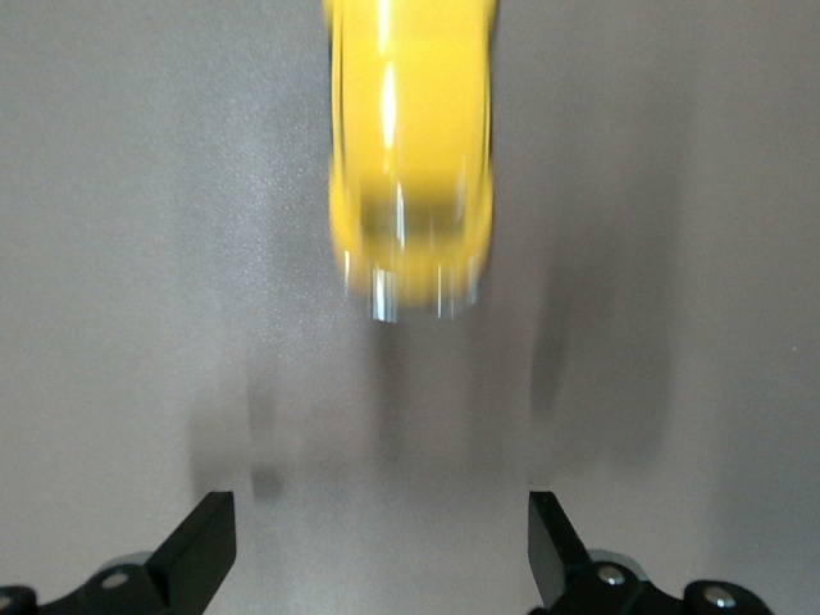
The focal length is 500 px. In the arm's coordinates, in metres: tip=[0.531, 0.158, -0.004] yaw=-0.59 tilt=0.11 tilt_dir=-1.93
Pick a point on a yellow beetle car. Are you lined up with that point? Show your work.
Yellow beetle car: at (411, 169)
Going straight down, the gripper lands at: (383, 493)
Gap right in the picture: about 0.012 m
Gap up in the picture: about 0.104 m
Picture right, in the arm's axes = (cos(yaw), sin(yaw)) = (cos(-0.59), sin(-0.59)) = (0.831, -0.556)
Picture up, in the arm's axes = (-sin(yaw), cos(yaw)) = (0.556, 0.831)
Move = gap right * picture right + gap up * picture up = 0.012 * (0.831, -0.556) + 0.104 * (0.556, 0.831) = (0.068, 0.080) m
New position = tip + move = (0.531, 0.158) + (0.068, 0.080) = (0.599, 0.238) m
Length of the move = sqrt(0.068^2 + 0.080^2) = 0.105 m
Lined up (within 0.02 m)? 0.105 >= 0.02, so no
